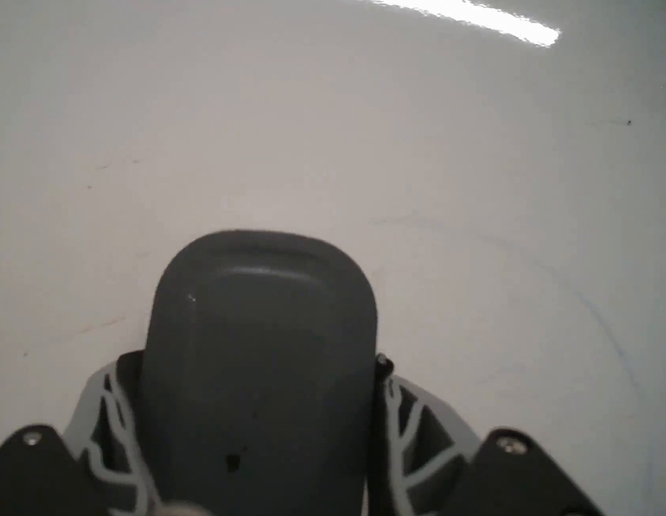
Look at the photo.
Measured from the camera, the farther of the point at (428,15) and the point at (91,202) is the point at (428,15).
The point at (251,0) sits 5 inches from the camera.
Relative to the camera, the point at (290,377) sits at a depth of 4 inches.
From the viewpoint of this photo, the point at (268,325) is 4 inches away.
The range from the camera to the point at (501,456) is 3 inches.
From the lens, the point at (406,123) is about 5 inches away.
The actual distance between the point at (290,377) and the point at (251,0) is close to 5 inches.
